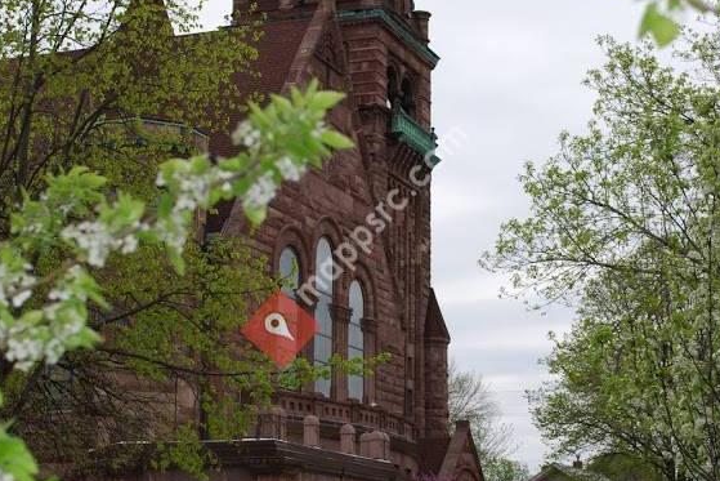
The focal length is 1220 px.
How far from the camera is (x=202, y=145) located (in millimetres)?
25366

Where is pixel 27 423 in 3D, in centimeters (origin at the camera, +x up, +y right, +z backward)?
(-260, -473, -1735)

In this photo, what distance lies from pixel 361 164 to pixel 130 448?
14595 mm

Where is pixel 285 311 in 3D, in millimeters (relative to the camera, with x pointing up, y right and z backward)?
(-1562, -1647, -26926)

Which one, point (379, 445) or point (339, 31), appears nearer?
point (379, 445)

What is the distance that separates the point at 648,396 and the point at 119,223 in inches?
514

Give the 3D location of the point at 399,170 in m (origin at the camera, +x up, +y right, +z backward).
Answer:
(2.28, 1.31, -40.11)

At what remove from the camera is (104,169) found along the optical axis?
628 inches

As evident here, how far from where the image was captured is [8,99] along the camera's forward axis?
15644 millimetres

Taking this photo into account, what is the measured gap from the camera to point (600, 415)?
111 ft

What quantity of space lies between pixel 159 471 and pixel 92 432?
9.94 feet

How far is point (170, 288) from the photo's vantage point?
16.2 metres

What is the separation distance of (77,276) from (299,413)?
2290 centimetres

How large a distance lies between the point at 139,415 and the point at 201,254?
3.21m

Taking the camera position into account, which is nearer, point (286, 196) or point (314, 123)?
point (314, 123)

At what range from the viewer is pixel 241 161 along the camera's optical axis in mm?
4728

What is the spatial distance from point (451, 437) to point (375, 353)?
7.31 m

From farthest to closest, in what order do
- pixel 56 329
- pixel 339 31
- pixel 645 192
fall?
pixel 339 31 > pixel 645 192 > pixel 56 329

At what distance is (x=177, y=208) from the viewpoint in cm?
477

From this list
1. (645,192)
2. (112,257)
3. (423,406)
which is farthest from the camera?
(423,406)

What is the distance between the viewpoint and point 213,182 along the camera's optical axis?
185 inches

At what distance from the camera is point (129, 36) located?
1614cm

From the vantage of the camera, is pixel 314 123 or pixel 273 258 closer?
pixel 314 123
